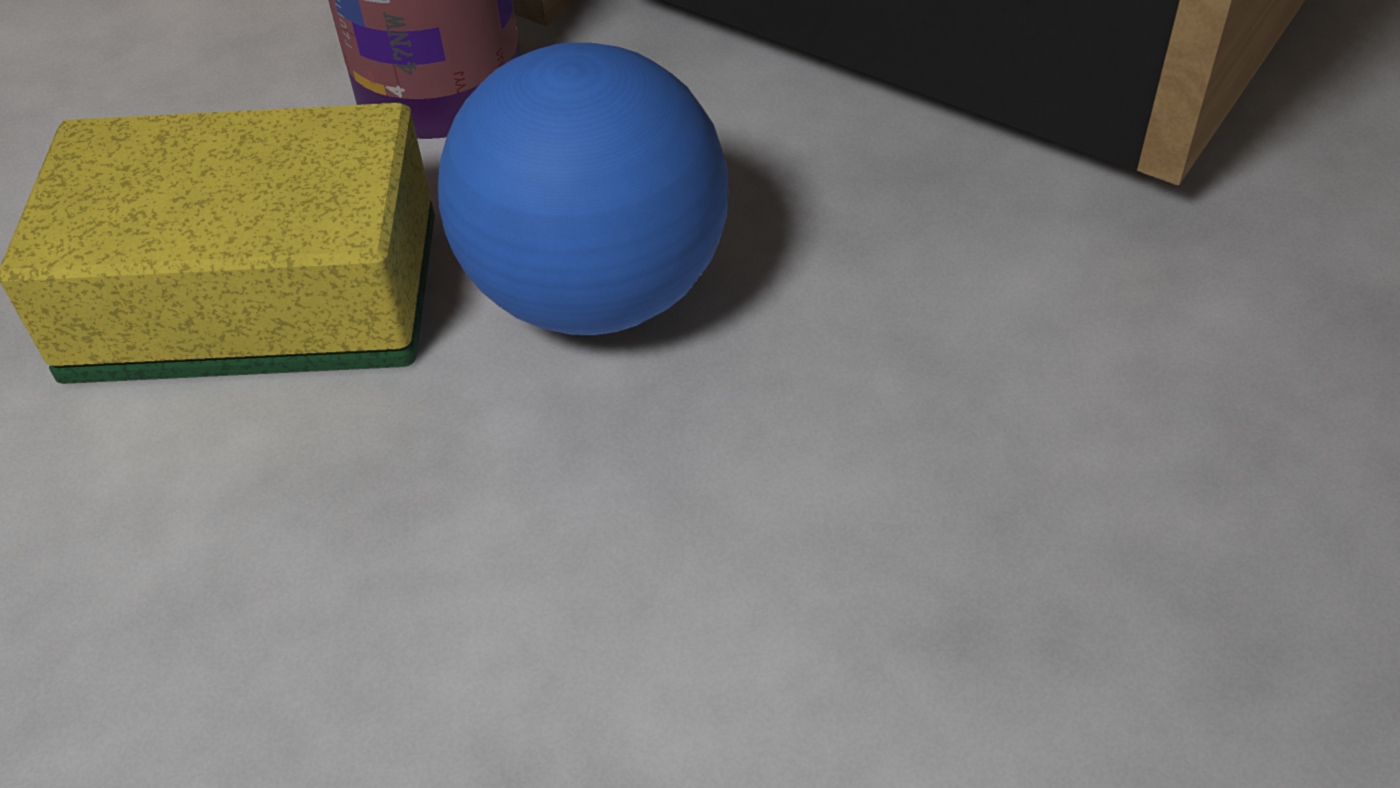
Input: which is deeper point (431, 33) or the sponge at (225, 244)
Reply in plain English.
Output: Of the two, point (431, 33) and the sponge at (225, 244), the farther is point (431, 33).
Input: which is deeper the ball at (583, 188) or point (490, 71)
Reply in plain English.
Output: Of the two, the ball at (583, 188) and point (490, 71), the farther is point (490, 71).
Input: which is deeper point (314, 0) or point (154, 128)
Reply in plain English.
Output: Of the two, point (314, 0) and point (154, 128), the farther is point (314, 0).
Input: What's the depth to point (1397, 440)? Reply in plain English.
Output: The depth of point (1397, 440) is 344 mm.
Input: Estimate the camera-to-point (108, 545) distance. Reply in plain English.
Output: In this image, the depth of point (108, 545) is roughly 337 mm.
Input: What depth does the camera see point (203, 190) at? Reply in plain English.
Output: The estimated depth of point (203, 190) from the camera is 359 mm.
